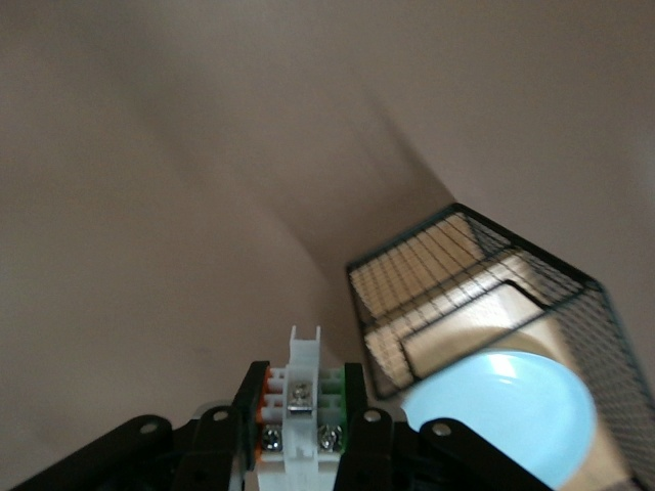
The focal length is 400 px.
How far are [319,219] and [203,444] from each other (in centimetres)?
38.3

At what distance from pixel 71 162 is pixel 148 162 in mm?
88

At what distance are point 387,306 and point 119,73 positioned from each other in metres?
0.371

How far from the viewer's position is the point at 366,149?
0.450 meters

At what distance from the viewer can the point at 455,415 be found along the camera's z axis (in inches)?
14.65

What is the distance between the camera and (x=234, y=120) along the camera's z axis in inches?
17.17

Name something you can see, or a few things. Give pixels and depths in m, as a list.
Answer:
- button [300,382]: 0.132 m

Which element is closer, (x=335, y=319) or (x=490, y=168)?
(x=490, y=168)

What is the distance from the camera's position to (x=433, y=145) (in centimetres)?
45.1

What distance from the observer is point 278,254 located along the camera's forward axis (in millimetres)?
484

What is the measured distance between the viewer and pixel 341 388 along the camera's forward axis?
13.9 cm

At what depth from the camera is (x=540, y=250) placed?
0.296m

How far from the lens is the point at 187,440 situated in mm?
113

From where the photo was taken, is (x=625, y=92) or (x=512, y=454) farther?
(x=625, y=92)

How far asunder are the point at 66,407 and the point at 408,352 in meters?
0.510

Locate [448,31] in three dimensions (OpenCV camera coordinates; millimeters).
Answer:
(125, -231, 415)

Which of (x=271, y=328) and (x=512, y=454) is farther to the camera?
(x=271, y=328)

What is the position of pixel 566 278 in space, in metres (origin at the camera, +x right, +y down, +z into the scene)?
(0.160, 0.020, 0.267)
